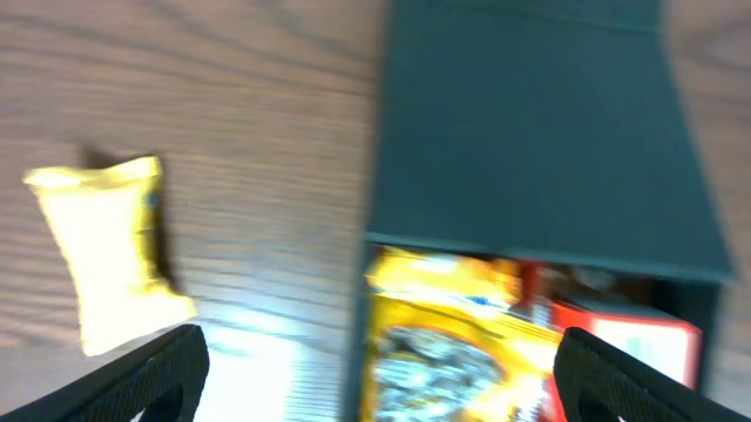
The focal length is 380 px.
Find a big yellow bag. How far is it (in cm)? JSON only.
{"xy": [95, 201], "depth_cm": 23.2}
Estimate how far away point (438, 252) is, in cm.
19.9
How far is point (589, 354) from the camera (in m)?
0.081
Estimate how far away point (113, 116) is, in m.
0.260
